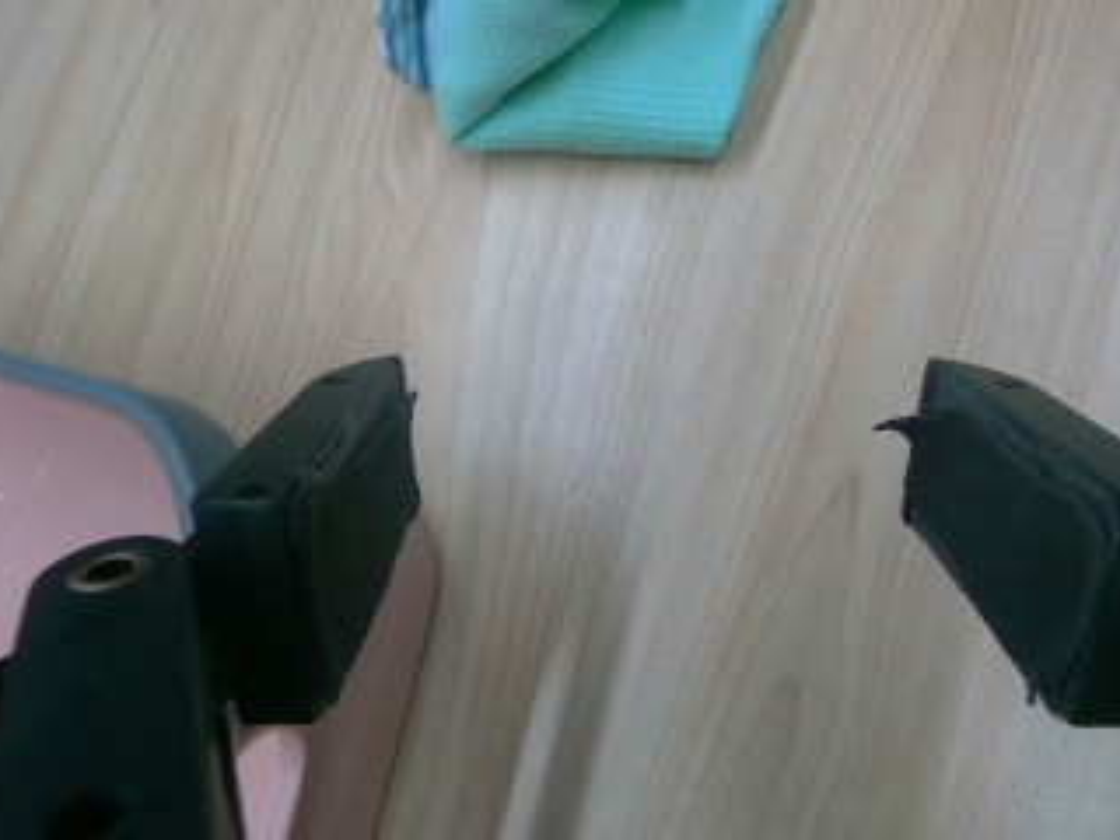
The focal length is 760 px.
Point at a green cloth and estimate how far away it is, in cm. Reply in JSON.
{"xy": [596, 78], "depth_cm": 19.6}
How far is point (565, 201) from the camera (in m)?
0.21
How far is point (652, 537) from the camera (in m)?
0.19
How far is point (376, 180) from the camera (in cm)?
23.9
